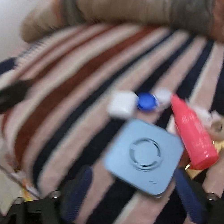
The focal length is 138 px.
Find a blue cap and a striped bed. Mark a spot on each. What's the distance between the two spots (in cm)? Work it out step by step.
Blue cap: at (146, 101), depth ≈ 21.5 cm
Striped bed: at (88, 74), depth ≈ 28.2 cm
Difference across the image ≈ 15.0 cm
Depth difference = 28.2 - 21.5 = 6.7 cm
Straight-line distance = √(difference across the image² + depth difference²) = √(15.0² + 6.7²) = 16.4 cm
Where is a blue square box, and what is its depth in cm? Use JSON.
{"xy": [143, 153], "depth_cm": 16.0}
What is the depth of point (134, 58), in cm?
30.1
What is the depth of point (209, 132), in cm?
15.3
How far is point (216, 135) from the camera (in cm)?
14.9
